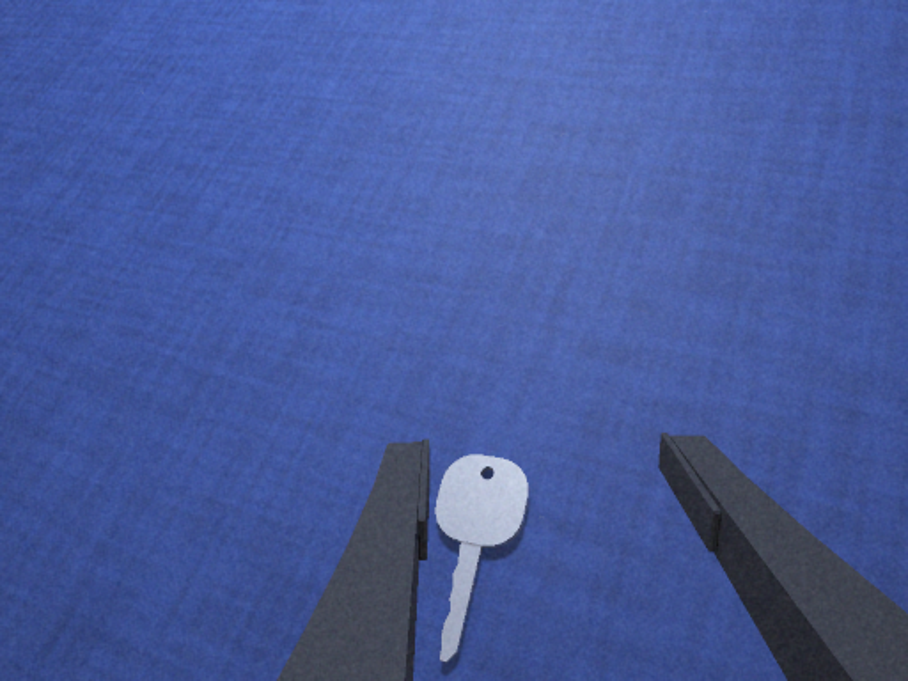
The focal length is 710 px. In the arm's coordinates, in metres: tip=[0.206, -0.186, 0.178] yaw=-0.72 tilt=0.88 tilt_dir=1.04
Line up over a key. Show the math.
Key: at (476, 525)
Going straight down, the gripper lands at: (580, 563)
Error right in the picture ~ -0.028 m
Error up in the picture ~ 0.012 m
Picture right, in the arm's axes = (cos(yaw), sin(yaw)) = (cos(-0.72), sin(-0.72)) = (0.752, -0.659)
Picture up, in the arm's axes = (-sin(yaw), cos(yaw)) = (0.659, 0.752)
Move = error right * picture right + error up * picture up = -0.028 * (0.752, -0.659) + 0.012 * (0.659, 0.752) = (-0.013, 0.027) m
Target = tip + move = (0.206, -0.186) + (-0.013, 0.027) = (0.193, -0.159) m
Length of the move = sqrt((-0.013)**2 + 0.027**2) = 0.030 m
Lined up before the move (within 0.02 m)? 0.030 >= 0.02, so no
